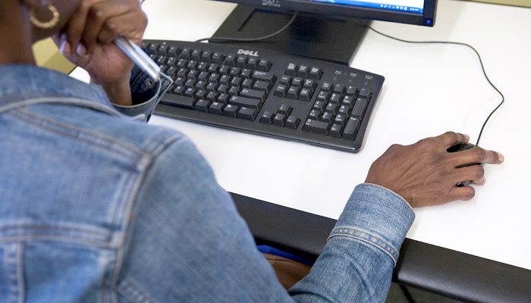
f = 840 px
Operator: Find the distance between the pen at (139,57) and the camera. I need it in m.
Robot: approximately 1.22 m
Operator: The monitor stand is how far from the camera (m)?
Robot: approximately 1.50 m
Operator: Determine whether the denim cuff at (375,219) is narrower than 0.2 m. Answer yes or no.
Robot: yes
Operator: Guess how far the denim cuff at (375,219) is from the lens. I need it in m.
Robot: approximately 1.17 m
